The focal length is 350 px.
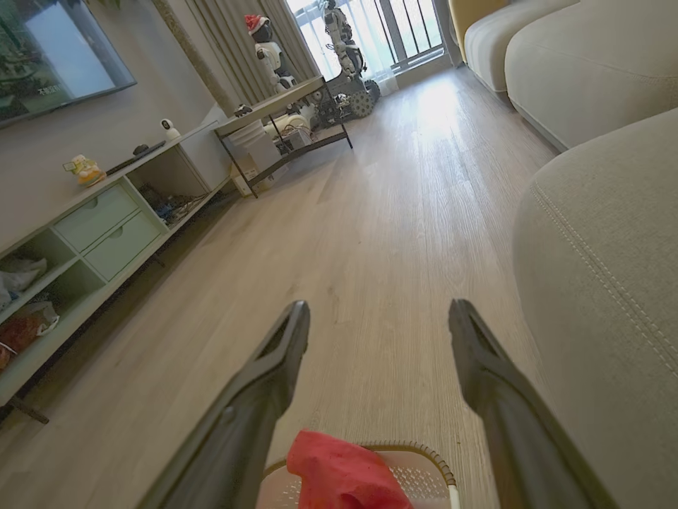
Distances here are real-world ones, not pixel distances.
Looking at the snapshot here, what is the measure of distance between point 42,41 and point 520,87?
8.263ft

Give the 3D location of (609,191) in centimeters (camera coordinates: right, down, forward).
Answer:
(26.6, -6.2, 31.6)

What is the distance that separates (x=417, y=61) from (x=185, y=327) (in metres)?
3.409

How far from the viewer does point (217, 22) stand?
3184 millimetres

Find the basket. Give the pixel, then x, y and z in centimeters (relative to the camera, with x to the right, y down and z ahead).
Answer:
[419, 466], at (9.5, 25.0, 40.2)

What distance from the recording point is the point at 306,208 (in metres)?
1.820

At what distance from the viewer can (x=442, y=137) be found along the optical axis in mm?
1771

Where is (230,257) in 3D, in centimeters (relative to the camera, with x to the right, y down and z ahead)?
(-51.3, 1.6, 173.4)

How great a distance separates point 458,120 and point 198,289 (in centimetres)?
156.6

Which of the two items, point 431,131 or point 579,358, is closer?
point 579,358

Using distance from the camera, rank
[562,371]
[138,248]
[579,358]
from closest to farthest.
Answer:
[579,358] < [562,371] < [138,248]

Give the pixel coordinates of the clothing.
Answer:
[342, 474]

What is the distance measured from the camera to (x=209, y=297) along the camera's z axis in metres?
1.466

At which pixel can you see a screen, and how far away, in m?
[18,56], 1.878 m

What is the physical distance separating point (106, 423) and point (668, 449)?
1306mm

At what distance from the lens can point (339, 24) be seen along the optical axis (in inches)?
118.69

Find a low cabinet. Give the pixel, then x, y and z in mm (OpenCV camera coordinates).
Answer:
(102, 219), at (-1022, -152, 1619)

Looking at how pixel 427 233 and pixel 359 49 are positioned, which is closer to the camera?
pixel 427 233

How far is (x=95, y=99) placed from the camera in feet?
7.208

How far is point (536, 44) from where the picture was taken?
104.8cm

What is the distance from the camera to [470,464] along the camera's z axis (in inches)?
20.31
